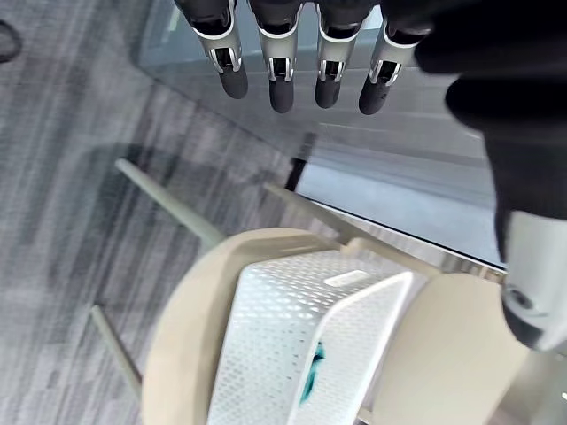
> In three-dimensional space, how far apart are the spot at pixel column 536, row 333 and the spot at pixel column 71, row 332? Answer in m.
0.891 m
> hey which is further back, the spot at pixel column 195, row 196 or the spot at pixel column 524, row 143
the spot at pixel column 195, row 196
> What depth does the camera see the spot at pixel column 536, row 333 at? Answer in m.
0.169 m
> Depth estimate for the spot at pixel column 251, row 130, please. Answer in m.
0.752 m
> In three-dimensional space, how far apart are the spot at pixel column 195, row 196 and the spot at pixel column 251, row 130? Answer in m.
0.242 m
